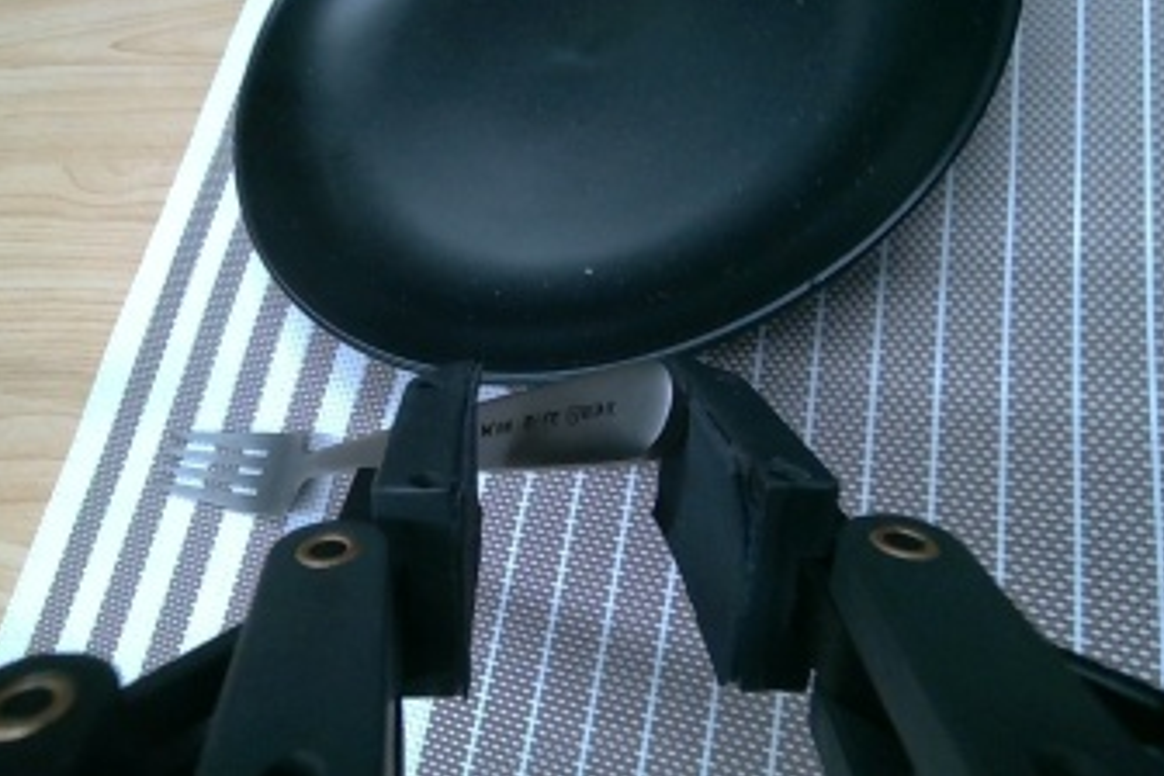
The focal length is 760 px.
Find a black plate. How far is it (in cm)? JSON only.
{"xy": [576, 147], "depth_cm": 21.0}
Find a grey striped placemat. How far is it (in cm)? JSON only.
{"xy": [1002, 375], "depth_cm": 16.1}
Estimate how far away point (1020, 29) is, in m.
0.186
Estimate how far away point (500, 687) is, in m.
0.175
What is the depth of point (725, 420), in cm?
8.5
